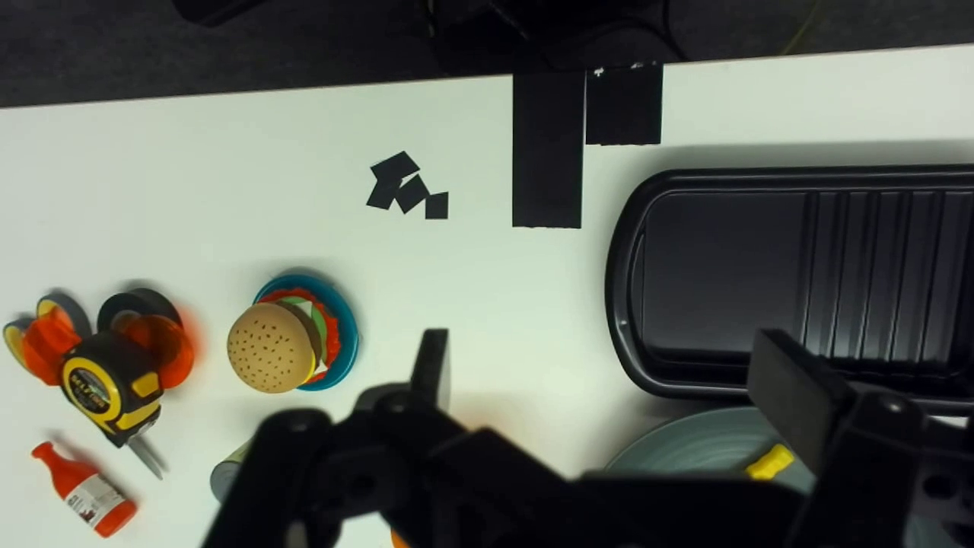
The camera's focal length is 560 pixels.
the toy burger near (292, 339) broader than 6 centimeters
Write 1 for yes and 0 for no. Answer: 1
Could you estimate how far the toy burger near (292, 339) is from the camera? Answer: 40.1 centimeters
